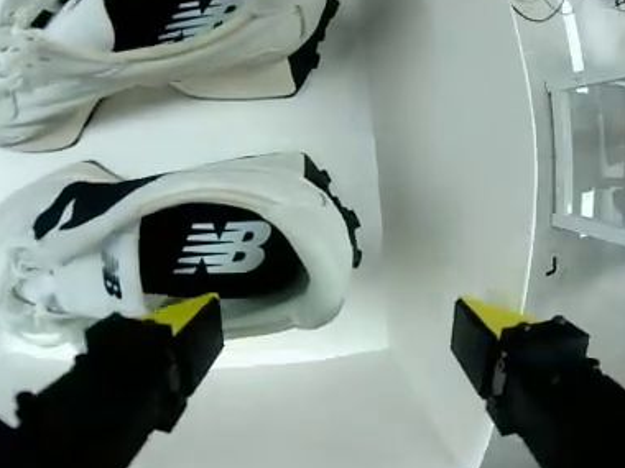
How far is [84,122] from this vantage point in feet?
0.65

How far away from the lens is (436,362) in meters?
0.17

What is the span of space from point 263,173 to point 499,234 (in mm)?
99

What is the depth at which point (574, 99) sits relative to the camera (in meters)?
0.91

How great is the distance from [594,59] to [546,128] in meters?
0.48

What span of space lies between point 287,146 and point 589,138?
1283mm

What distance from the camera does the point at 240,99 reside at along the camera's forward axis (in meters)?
0.21

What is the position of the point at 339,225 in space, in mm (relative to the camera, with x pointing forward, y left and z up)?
(142, -11, 3)

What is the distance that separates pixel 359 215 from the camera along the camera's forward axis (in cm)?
22.9

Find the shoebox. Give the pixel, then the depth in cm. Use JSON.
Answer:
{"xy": [456, 122], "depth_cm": 12.0}

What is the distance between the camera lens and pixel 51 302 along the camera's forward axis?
5.95 inches

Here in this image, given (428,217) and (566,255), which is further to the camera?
(566,255)

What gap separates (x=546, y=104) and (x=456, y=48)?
1.27 meters

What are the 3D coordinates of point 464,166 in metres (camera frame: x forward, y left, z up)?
(0.122, -0.058, 0.025)

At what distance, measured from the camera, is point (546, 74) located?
976 millimetres

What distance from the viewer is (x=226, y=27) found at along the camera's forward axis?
118 millimetres

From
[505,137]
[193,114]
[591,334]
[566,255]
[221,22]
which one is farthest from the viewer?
[591,334]

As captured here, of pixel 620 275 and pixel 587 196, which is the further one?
pixel 620 275
